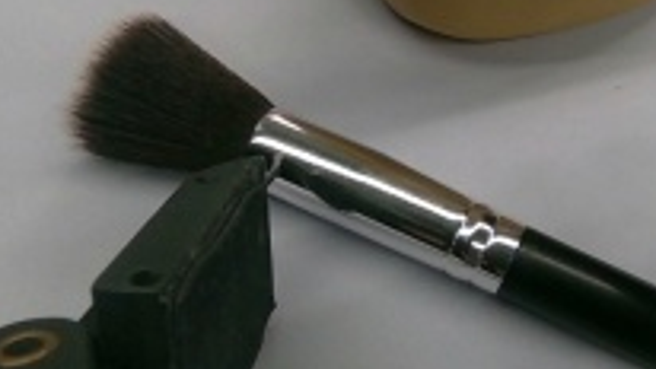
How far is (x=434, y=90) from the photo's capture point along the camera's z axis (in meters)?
0.13

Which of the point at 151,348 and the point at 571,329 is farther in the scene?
the point at 571,329

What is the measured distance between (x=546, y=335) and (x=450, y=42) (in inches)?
2.42

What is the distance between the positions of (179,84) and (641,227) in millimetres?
83

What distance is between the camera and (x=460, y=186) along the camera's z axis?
0.400 ft

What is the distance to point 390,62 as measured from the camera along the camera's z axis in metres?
0.14

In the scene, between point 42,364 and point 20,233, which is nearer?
point 42,364

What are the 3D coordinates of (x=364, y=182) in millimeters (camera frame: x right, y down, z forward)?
(6, 0, 112)

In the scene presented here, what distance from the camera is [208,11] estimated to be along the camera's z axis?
0.470 feet

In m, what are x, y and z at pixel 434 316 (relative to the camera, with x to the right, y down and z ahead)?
(0.017, 0.021, 0.111)

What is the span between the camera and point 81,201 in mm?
123

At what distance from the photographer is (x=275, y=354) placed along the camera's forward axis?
0.11 m

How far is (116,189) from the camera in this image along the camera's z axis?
124mm

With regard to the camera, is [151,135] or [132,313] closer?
[132,313]

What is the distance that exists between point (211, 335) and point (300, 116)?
0.207 feet

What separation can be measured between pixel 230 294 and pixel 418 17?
74 mm

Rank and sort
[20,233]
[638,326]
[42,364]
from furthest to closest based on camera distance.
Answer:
[20,233]
[638,326]
[42,364]

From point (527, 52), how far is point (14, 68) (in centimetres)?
9.9

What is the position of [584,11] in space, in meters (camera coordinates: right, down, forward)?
(0.049, -0.033, 0.126)

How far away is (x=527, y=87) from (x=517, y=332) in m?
0.05

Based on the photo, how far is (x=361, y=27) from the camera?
141 millimetres

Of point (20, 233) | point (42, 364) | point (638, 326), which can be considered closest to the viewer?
point (42, 364)

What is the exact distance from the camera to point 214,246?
75 millimetres
